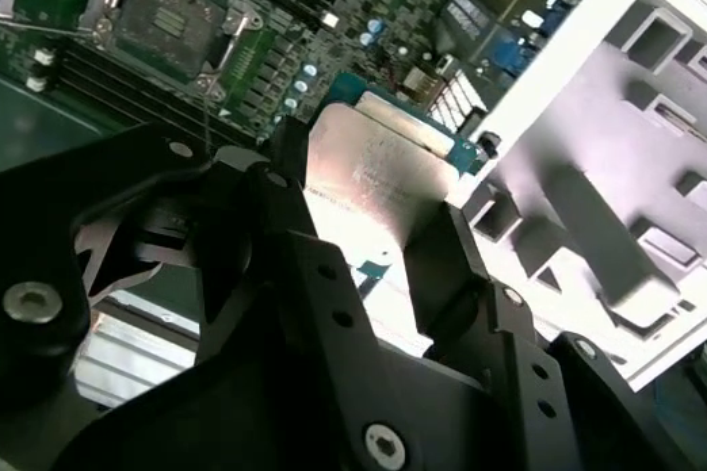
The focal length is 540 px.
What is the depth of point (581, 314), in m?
0.481
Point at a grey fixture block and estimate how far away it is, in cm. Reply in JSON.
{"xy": [637, 291], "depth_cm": 28.3}
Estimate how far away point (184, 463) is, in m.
0.061
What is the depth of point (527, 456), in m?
0.074
